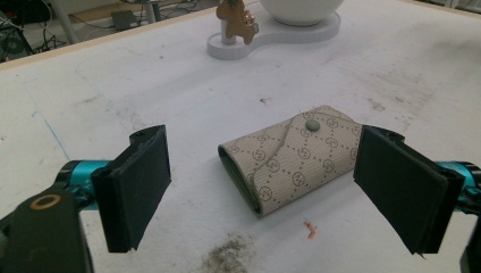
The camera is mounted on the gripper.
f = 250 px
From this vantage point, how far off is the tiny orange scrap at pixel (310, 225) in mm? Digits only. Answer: 158
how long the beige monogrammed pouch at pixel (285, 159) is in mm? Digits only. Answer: 101
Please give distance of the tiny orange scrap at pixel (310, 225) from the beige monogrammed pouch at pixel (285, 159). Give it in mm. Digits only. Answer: 45
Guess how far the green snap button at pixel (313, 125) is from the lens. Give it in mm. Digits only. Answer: 178
